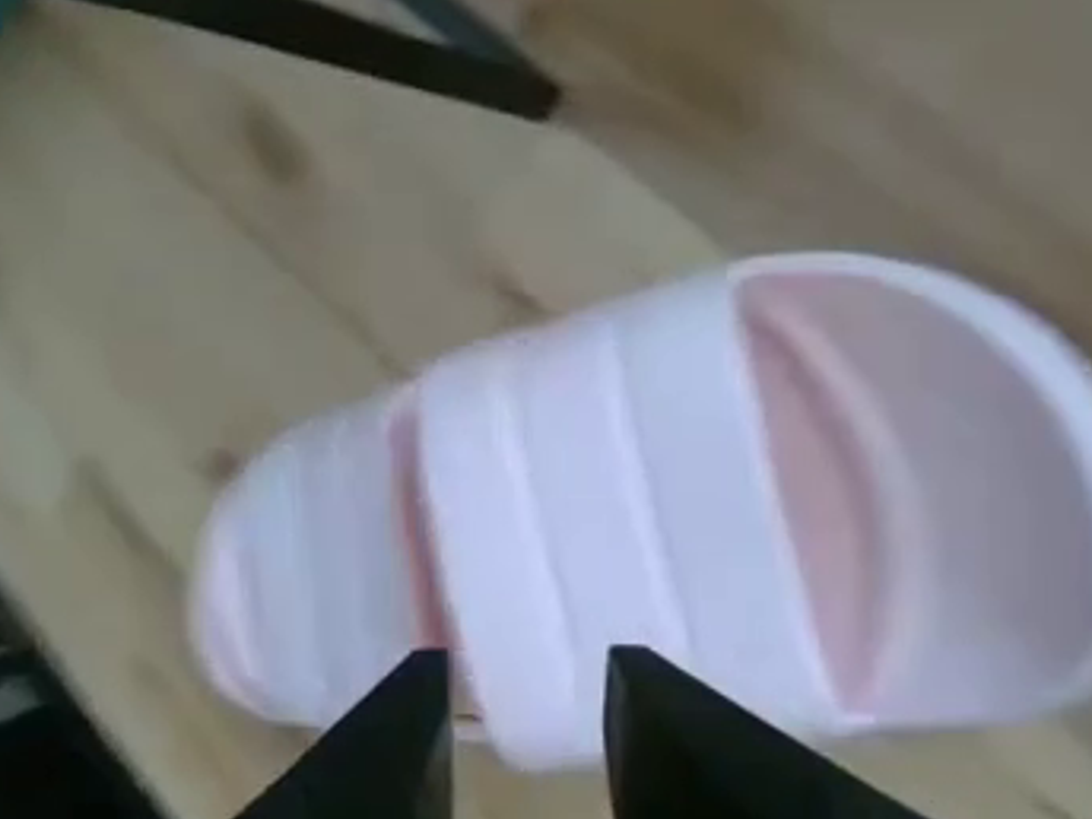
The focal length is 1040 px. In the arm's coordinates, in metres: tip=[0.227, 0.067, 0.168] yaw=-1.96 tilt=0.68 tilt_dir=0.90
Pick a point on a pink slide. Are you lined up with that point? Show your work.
Pink slide: pixel (699, 512)
Where the gripper would land if lowered straight down: (877, 515)
Gap right in the picture ≈ -0.024 m
Gap up in the picture ≈ 0.003 m
Picture right, in the arm's axes = (cos(yaw), sin(yaw)) = (cos(-1.96), sin(-1.96)) = (-0.379, -0.925)
Picture up, in the arm's axes = (-sin(yaw), cos(yaw)) = (0.925, -0.379)
Move = gap right * picture right + gap up * picture up = -0.024 * (-0.379, -0.925) + 0.003 * (0.925, -0.379) = (0.012, 0.021) m
Goal = tip + move = (0.227, 0.067) + (0.012, 0.021) = (0.239, 0.088) m
Distance to move = sqrt(0.012^2 + 0.021^2) = 0.024 m
Lined up (within 0.02 m)? 0.024 >= 0.02, so no
